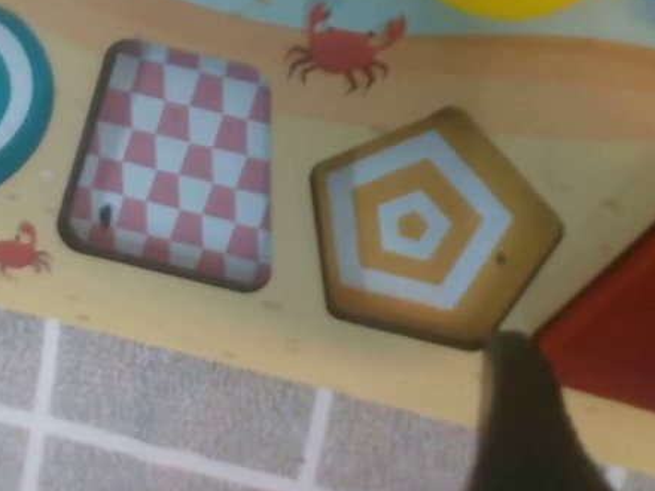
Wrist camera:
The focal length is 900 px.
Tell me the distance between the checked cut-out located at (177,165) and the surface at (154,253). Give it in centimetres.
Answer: 1.5
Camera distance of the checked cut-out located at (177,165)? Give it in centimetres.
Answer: 14.0
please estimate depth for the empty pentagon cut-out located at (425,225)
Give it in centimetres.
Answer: 13.5
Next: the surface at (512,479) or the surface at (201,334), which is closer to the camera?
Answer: surface at (512,479)
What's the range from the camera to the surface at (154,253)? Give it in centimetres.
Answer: 14.5
